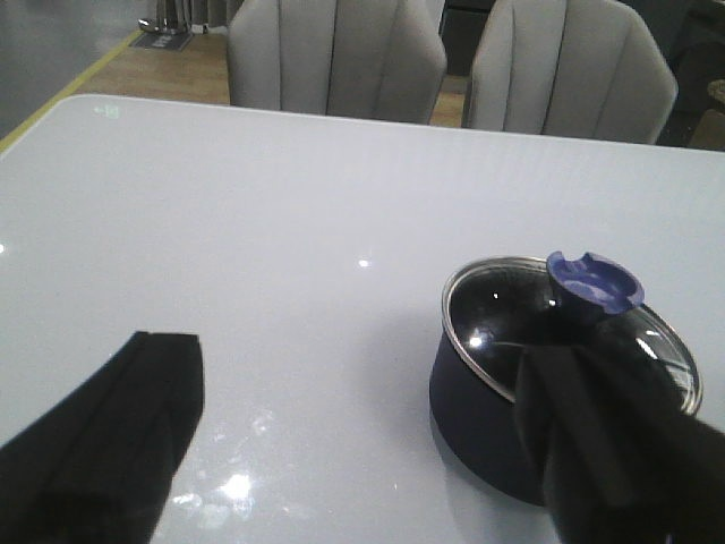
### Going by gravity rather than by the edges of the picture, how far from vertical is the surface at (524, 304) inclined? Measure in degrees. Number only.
70

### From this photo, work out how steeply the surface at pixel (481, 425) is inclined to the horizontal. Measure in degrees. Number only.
85

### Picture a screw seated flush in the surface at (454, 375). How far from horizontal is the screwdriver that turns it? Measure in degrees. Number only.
5

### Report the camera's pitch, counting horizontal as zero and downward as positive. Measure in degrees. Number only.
37

